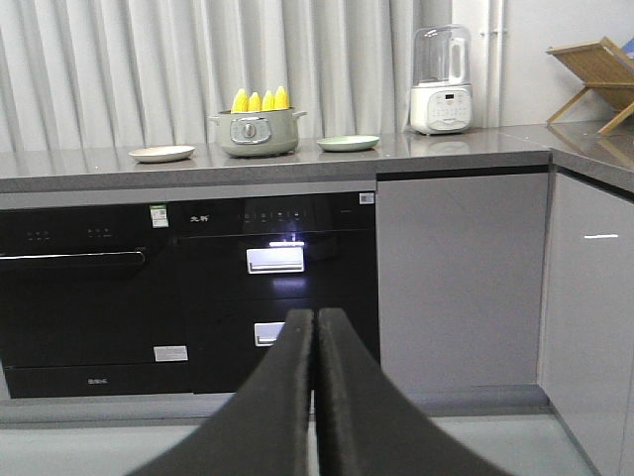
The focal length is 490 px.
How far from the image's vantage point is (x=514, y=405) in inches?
61.28

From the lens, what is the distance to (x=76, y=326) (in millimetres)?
1505

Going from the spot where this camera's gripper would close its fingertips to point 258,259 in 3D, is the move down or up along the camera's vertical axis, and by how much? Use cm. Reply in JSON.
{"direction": "down", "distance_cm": 7.1}

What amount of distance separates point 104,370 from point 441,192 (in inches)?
45.35

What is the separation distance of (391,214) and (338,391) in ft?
4.288

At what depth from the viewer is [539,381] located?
4.934ft

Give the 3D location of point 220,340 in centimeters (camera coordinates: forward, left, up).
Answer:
(151.5, 29.6, -35.5)

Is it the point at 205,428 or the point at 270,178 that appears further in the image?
the point at 270,178

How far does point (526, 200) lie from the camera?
1.347 m

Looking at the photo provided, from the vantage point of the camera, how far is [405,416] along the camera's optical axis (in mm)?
75

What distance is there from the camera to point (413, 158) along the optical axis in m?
1.319

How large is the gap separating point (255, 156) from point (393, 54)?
0.762 m

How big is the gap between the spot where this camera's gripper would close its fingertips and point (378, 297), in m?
1.357

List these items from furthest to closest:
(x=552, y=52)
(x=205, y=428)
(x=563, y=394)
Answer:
(x=552, y=52), (x=563, y=394), (x=205, y=428)

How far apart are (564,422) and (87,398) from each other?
4.770 feet

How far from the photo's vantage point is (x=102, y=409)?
5.286ft

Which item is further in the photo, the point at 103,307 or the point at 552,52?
the point at 552,52

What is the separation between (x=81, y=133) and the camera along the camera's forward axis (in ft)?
6.594

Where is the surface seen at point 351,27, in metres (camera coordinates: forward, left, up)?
(1.830, -0.123, 0.725)

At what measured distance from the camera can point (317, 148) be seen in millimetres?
1618

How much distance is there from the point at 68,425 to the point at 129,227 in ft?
2.393

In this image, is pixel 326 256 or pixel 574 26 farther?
pixel 574 26

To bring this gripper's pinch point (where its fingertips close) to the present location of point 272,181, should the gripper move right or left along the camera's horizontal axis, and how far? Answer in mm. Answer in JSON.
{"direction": "left", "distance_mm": 123}

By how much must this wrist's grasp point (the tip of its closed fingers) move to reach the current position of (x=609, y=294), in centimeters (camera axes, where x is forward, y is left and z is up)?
(95.4, -62.5, -11.9)

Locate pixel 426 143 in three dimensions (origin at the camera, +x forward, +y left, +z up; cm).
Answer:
(157.3, -34.4, 25.7)

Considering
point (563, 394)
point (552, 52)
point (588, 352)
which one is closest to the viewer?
point (588, 352)

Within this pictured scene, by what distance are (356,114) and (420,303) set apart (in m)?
0.817
